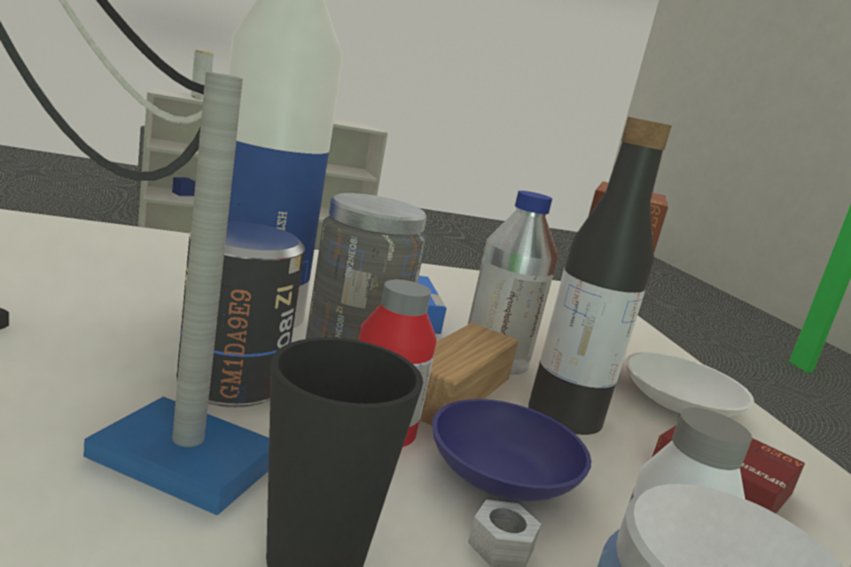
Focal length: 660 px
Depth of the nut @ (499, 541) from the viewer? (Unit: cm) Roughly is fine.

34

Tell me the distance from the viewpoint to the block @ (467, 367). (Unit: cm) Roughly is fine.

48

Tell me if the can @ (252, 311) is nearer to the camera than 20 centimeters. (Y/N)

N

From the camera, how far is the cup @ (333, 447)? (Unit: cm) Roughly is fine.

27

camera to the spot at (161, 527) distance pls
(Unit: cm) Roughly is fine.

32

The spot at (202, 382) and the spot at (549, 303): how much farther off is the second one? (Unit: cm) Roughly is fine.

45

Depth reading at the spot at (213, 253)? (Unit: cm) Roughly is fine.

33

